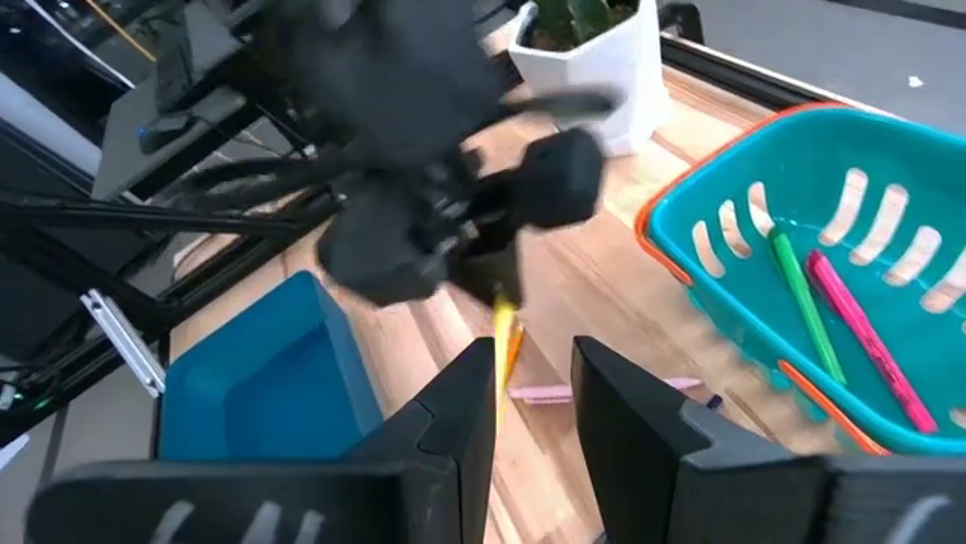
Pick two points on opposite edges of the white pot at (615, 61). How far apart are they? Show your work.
Physical span ≈ 13.7 cm
Edges: (524, 79), (662, 77)
Apparent span = √((662 - 524)² + (79 - 77)²) = 138 px
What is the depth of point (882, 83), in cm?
156.5
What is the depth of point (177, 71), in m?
1.134
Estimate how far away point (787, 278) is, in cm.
36.6
